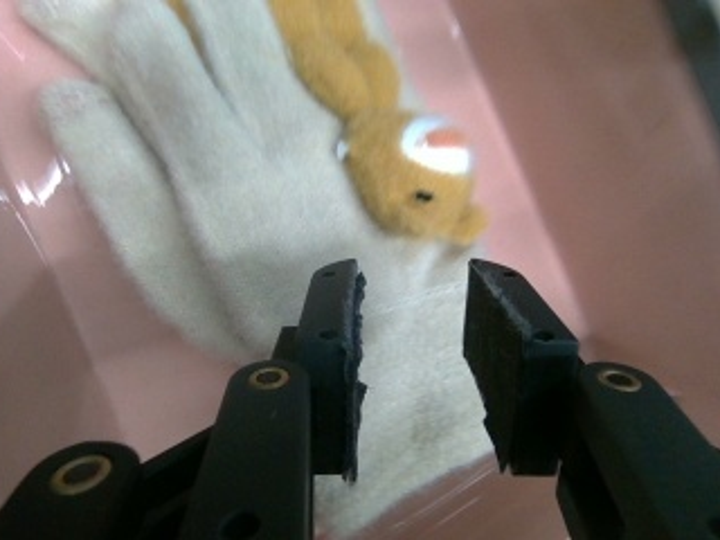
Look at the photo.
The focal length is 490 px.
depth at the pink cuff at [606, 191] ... Pink cuff not visible.
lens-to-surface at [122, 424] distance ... 15.6 centimeters.
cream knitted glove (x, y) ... [199, 226]
